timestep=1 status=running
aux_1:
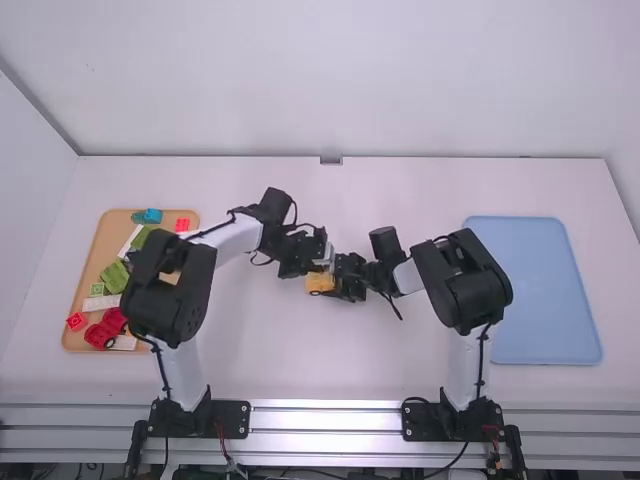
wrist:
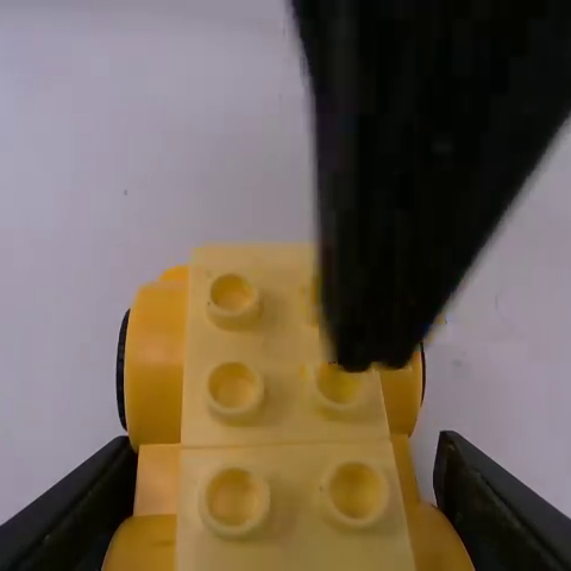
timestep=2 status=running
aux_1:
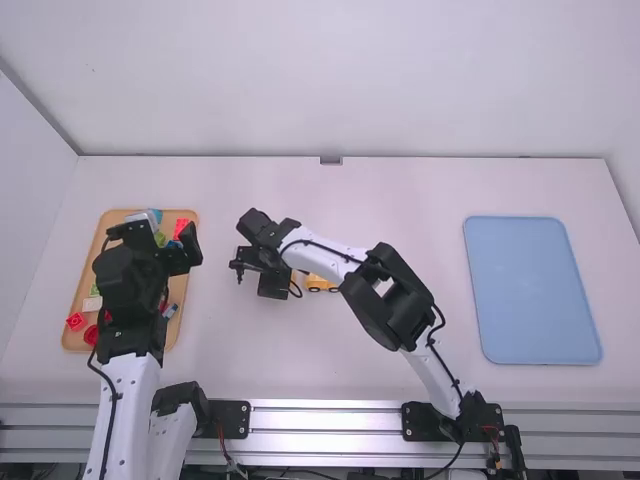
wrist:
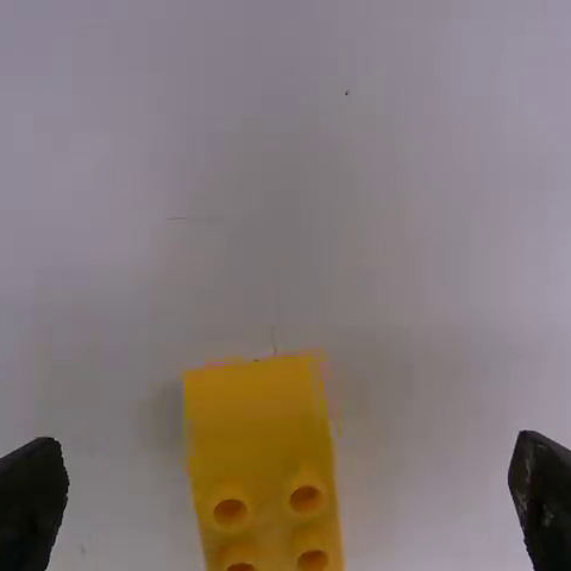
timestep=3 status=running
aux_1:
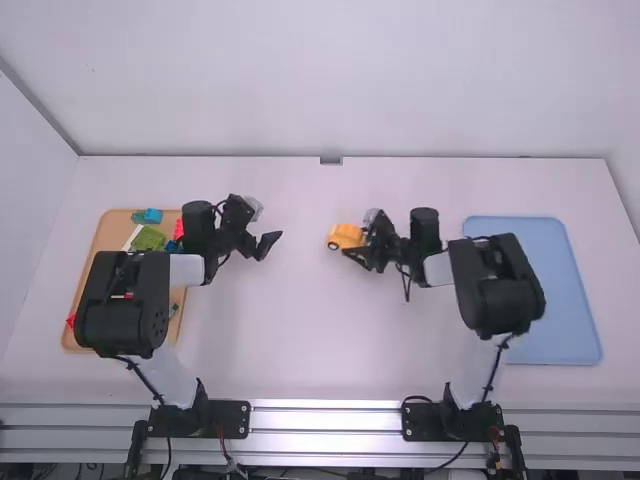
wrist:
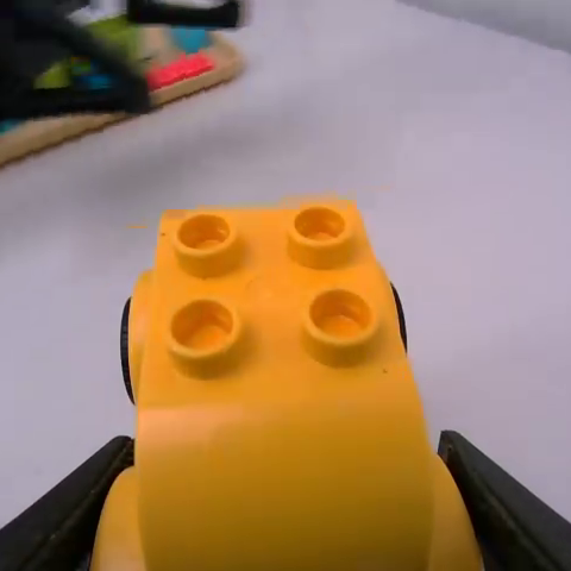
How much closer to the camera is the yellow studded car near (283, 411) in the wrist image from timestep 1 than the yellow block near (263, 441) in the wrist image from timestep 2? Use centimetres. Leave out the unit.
2.6
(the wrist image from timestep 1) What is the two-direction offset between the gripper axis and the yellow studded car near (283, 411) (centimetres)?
0.0 left and 2.8 up
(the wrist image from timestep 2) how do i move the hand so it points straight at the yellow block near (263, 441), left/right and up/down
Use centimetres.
0.4 left and 0.5 up
